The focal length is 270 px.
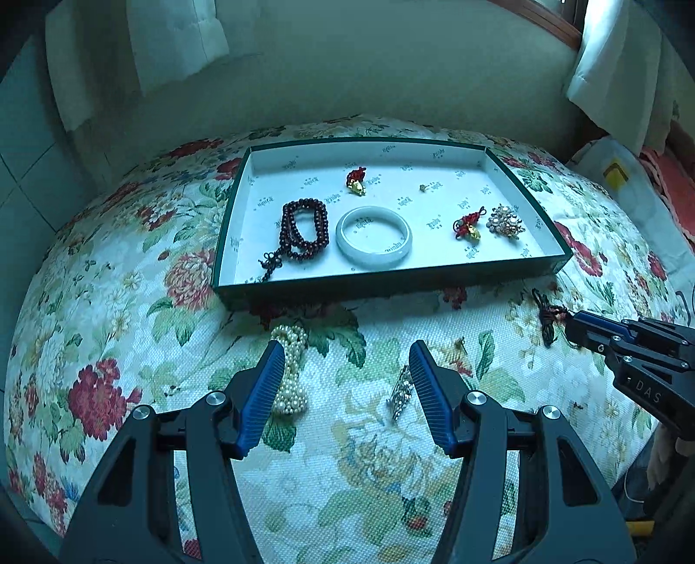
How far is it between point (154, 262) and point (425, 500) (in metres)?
0.311

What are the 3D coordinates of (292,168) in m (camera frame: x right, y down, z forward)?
(-0.069, -0.141, 0.312)

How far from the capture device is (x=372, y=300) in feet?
0.680

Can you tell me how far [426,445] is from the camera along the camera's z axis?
0.470 ft

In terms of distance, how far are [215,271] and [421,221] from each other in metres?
0.198

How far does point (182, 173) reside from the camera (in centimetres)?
35.0

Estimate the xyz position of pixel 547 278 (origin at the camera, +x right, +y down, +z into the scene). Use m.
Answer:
(0.214, -0.001, 0.227)

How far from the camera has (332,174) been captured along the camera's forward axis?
30.6cm

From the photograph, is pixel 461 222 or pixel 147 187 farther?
pixel 147 187

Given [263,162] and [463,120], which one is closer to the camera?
[263,162]

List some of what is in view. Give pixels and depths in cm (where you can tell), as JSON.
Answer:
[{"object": "rhinestone clip", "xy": [402, 393], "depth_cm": 15.8}, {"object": "small gold stud", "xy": [422, 188], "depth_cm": 29.0}, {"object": "dark red bead bracelet", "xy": [304, 228]}, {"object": "pearl brooch", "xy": [506, 221], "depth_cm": 24.9}, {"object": "white jade bangle", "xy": [374, 237]}, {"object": "green-walled tray", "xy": [382, 284], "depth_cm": 19.2}]

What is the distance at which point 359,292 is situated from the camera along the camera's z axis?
0.645 ft

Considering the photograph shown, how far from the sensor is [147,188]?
32.4 centimetres

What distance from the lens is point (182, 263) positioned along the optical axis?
22.3cm

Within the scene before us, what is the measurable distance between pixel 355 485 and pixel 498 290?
197mm

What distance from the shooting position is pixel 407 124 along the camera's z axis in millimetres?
431

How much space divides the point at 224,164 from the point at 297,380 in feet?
1.155

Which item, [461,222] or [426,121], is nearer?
[461,222]
